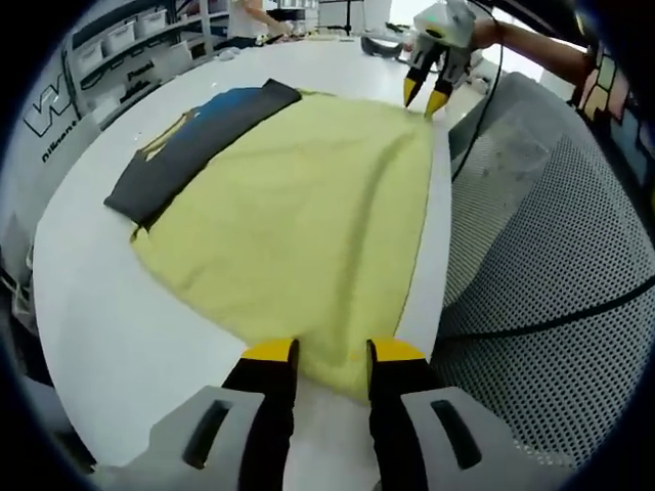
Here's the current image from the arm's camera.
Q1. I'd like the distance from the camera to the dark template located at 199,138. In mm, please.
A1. Around 232 mm

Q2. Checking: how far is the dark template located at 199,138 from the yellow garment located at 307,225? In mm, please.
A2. Around 222 mm

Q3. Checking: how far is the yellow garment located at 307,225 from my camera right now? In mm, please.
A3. Around 165 mm

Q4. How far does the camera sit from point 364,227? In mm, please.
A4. Around 166 mm

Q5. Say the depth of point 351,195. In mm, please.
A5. Around 182 mm

